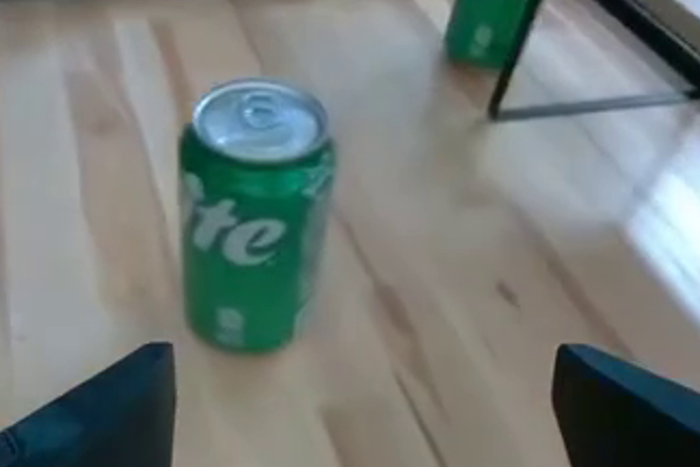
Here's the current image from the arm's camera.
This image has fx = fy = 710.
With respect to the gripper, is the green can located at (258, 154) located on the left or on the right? left
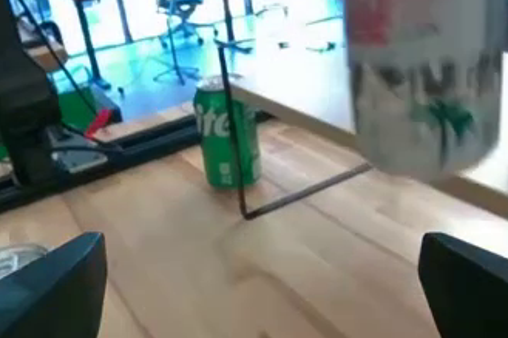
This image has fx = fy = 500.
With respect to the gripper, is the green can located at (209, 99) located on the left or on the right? left
